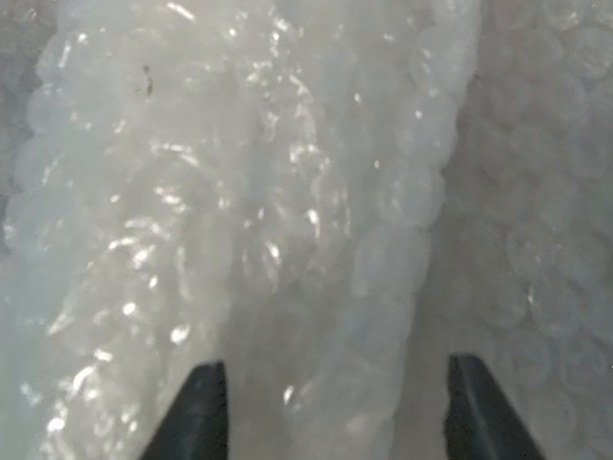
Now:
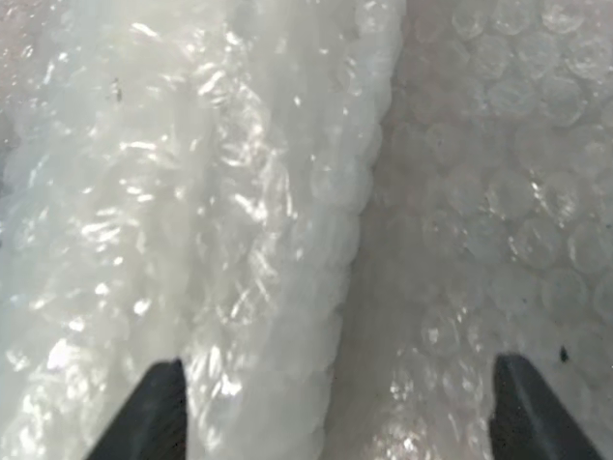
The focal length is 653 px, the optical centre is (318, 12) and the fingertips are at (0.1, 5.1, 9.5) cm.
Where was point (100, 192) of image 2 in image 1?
[129, 200]
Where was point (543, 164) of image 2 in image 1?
out of view
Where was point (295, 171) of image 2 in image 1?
[355, 181]
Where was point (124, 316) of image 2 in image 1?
[158, 345]
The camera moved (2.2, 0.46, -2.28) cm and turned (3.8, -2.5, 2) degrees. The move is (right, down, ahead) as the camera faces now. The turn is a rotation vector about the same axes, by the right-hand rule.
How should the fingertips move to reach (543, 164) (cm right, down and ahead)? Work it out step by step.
Same point in image 1: out of view, so can't triangulate
Depth ≈ 15.1 cm
Right of the camera ≈ 5.2 cm
Down from the camera ≈ 3.3 cm
From the fingertips = (right, down, depth) − fingertips = (5.2, 3.3, 15.1) − (0.1, 5.1, 9.5) = (5.1, -1.8, 5.6) cm
Between the fingers? no
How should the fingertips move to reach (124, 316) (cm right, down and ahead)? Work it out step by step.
Same point in image 1: (158, 345)
Lens distortion: small
With the camera's turn undone = (158, 345) rotated by (-3.8, 2.5, -2) degrees = (195, 403)
Parallax in y = 403 − 316 = 87 px
Pixels from centre = 403 − 12 = 391 px
Depth = (focal length × move down − pixels from centre × move ahead) / parallax = (653 × 0.46 − 391 × (-2.28)) / 87 = (300.38 − (-891.48)) / 87 = 1191.86 / 87 = 13.7 cm
Right of the camera ≈ -4.1 cm
Down from the camera ≈ 6.0 cm
From the fingertips = (right, down, depth) − fingertips = (-4.1, 6.0, 13.7) − (0.1, 5.1, 9.5) = (-4.2, 0.9, 4.2) cm
Between the fingers? no
